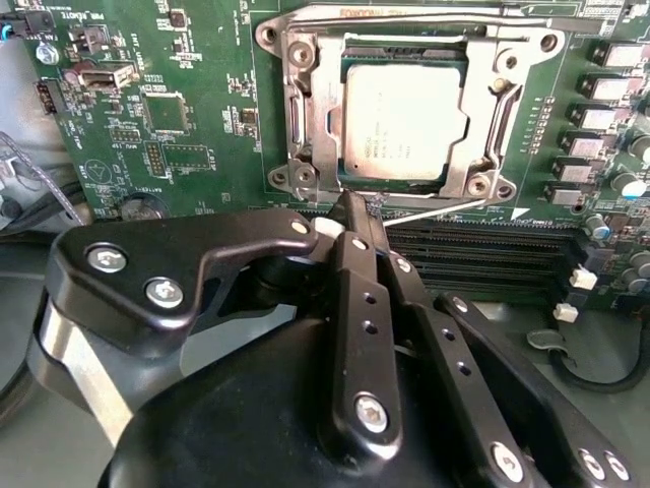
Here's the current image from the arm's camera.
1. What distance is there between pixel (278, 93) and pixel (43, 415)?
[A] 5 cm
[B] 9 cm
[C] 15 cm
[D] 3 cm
C
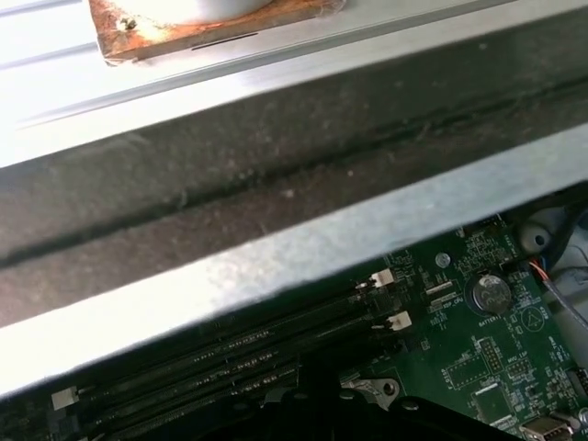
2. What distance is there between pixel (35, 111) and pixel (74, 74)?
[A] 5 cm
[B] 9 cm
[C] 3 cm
C
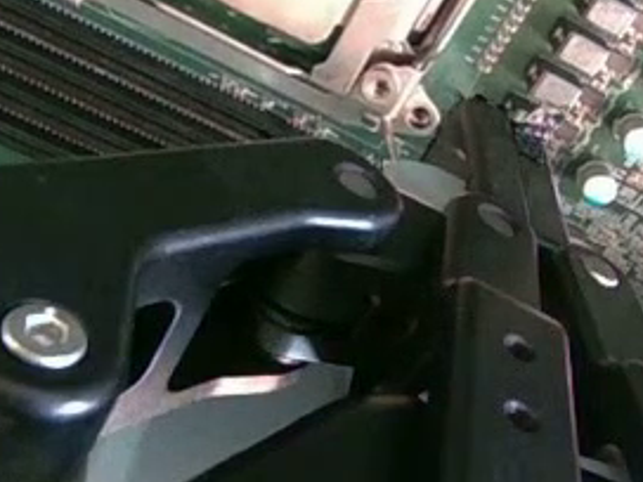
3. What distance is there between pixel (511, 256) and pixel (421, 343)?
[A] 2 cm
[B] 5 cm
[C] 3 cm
A
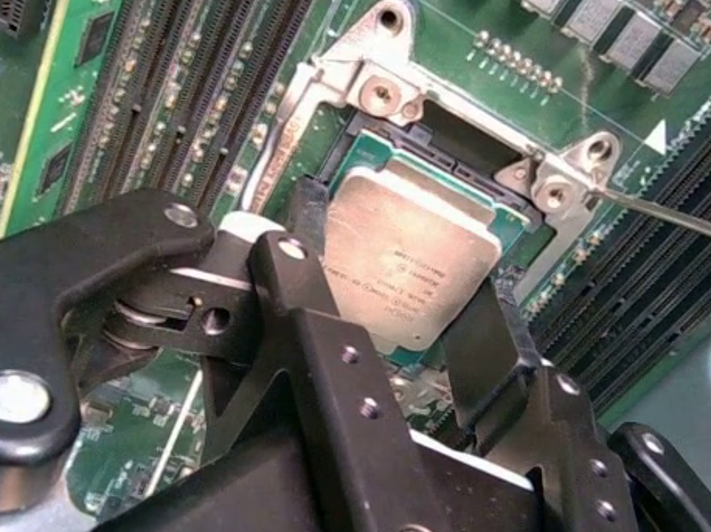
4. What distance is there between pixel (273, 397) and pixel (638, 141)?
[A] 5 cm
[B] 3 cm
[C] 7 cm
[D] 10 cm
D
